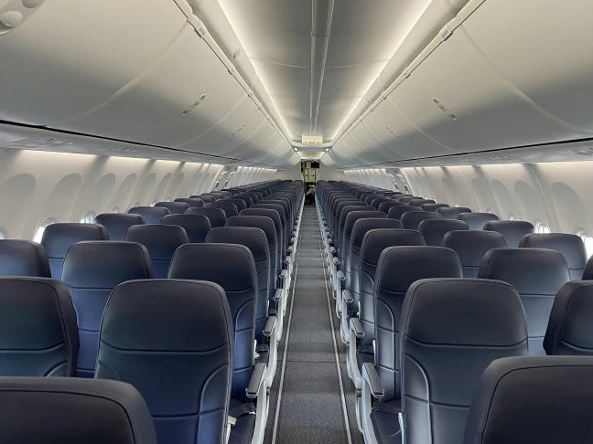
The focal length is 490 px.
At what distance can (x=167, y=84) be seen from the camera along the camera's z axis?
434 cm

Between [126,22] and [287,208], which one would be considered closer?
[126,22]

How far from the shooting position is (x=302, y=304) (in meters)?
7.44

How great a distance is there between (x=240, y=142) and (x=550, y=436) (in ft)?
35.6

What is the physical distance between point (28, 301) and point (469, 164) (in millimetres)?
9299

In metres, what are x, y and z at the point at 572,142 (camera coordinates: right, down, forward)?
(2.40, -0.70, 4.24)

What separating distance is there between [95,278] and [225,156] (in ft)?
33.6

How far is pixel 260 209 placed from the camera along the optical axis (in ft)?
23.7

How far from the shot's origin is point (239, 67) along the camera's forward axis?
582 cm

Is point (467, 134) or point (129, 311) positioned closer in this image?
point (129, 311)

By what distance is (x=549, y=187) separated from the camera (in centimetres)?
744

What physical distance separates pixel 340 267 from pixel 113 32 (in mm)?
4924

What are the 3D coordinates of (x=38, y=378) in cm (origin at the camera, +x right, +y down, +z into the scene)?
(-54, 33, 105)

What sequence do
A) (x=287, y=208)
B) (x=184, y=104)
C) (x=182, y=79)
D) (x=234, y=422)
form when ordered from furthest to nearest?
(x=287, y=208) > (x=184, y=104) > (x=182, y=79) > (x=234, y=422)

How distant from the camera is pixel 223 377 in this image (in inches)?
83.4

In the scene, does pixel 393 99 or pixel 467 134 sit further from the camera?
pixel 393 99

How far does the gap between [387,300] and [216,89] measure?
143 inches

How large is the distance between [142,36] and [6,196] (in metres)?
4.16

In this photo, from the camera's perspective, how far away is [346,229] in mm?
6664

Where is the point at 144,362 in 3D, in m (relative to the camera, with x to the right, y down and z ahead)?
(-0.65, 0.60, 2.10)

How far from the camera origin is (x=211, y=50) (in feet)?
14.5

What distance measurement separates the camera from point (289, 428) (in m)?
3.75

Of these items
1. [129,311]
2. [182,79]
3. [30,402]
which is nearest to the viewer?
[30,402]
